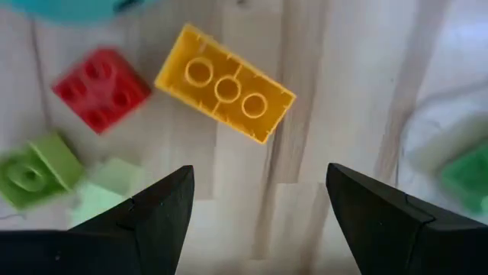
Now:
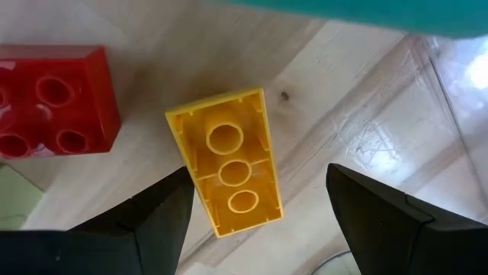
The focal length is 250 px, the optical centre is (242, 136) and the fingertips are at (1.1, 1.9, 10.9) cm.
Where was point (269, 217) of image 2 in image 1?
[284, 103]
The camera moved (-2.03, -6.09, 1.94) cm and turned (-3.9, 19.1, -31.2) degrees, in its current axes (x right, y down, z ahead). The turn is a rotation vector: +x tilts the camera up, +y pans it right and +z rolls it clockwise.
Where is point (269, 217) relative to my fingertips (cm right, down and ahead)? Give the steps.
Match in image 1: (284, 103)
Lens distortion: small
Without the rotation = (284, 103) rotated by (3.9, -19.1, 31.2) degrees = (220, 91)
Disparity in y = 91 - 217 = -126 px
Pixels from centre = 91 - 136 = -45 px
Depth = (focal length * move down - pixels from centre * move ahead) / disparity = (250 * (-6.09) - (-45) * 1.94) / (-126) = (-1522.5 - (-87.3)) / (-126) = -1435.2 / (-126) = 11.4 cm
Right of the camera = (x - centre x) * depth / focal length = (269 - 242) * 11.4 / 250 = 1.2 cm
Down from the camera = (y - centre y) * depth / focal length = (217 - 136) * 11.4 / 250 = 3.7 cm
From the fingertips = (right, down, depth) - fingertips = (1.2, 3.7, 11.4) - (1.1, 1.9, 10.9) = (0.1, 1.8, 0.5) cm
Between the fingers? no
